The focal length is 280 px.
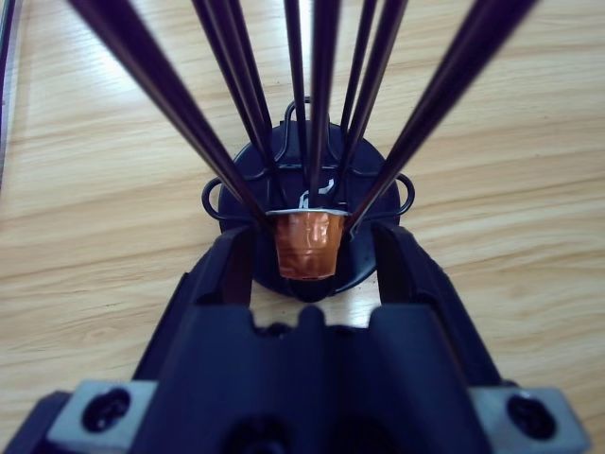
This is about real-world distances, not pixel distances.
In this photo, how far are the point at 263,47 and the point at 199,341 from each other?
0.670 feet

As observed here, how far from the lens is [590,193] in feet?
0.596

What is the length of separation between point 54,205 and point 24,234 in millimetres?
26

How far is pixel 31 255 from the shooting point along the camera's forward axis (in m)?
0.172

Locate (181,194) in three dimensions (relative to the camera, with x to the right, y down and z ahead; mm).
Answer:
(-82, -29, 177)

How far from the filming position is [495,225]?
0.178 m

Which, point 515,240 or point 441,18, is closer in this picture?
point 515,240

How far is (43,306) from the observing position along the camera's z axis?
16.8cm

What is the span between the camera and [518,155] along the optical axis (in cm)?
18.4

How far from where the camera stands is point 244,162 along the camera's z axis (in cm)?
17.0

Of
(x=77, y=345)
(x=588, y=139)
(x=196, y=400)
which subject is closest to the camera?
(x=196, y=400)

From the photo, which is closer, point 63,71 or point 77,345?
point 77,345

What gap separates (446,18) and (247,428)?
0.266 meters

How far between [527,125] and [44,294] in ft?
1.080

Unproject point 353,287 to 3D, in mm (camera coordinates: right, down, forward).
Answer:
(25, 27, 164)

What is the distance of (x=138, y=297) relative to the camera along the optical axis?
0.169 metres

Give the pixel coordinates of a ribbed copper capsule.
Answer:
[306,244]

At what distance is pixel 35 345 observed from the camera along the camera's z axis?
6.49 inches
